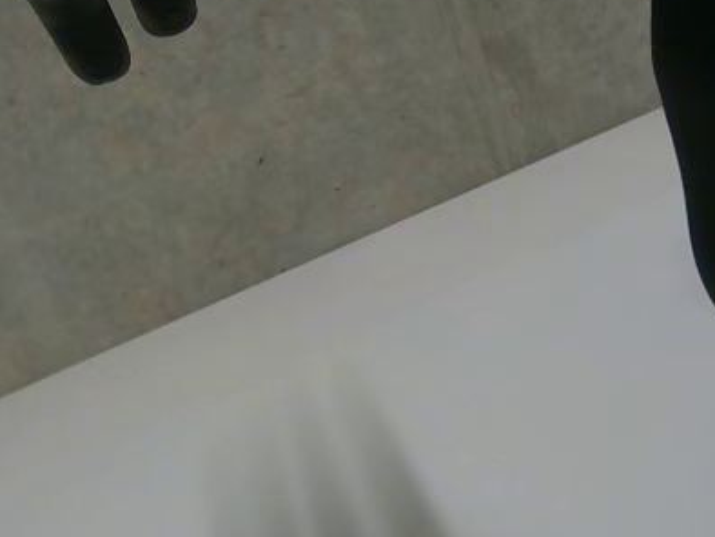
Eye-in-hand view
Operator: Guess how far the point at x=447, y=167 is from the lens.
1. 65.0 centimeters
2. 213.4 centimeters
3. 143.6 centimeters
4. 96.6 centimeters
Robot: 1
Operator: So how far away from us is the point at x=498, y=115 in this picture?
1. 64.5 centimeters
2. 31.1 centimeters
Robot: 1
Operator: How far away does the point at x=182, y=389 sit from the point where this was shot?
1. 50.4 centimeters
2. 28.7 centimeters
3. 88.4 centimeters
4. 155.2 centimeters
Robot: 1
